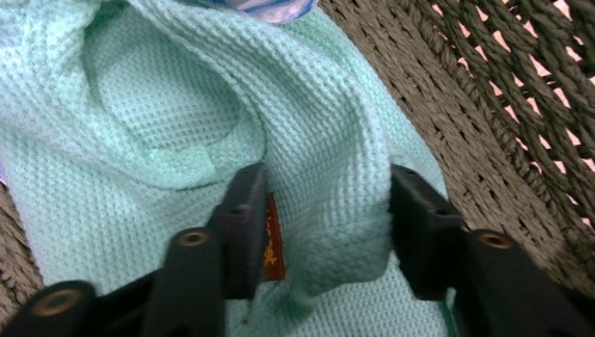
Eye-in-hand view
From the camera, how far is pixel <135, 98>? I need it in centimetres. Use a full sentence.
The distance between the lens and pixel <135, 98> is 9 cm.
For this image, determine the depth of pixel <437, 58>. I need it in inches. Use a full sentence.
Relative to the camera, pixel <437, 58> sits at a depth of 5 in.
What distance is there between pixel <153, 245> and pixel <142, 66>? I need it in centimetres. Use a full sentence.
Measured point to point, pixel <153, 245> and pixel <142, 66> are 5 cm apart.
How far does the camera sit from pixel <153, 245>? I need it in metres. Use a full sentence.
Measured from the camera, pixel <153, 245> is 0.09 m away.
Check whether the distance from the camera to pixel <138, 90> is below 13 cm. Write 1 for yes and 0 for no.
1
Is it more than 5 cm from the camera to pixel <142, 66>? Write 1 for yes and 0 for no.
1
